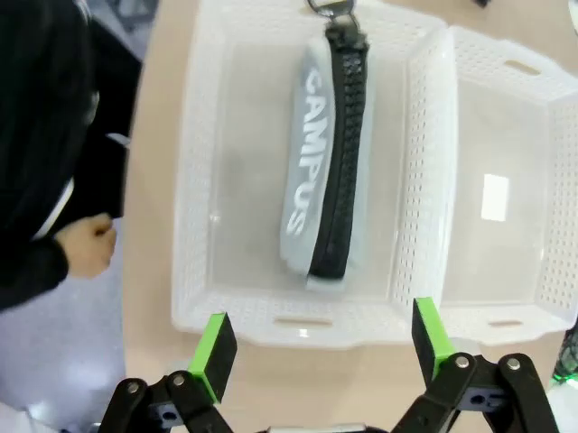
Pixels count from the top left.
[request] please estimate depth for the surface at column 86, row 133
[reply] about 0.348m
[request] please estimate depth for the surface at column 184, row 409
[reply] about 0.081m
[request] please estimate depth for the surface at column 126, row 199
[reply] about 0.310m
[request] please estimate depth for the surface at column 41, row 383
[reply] about 1.235m
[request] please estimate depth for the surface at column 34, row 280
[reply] about 0.295m
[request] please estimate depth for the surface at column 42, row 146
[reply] about 0.280m
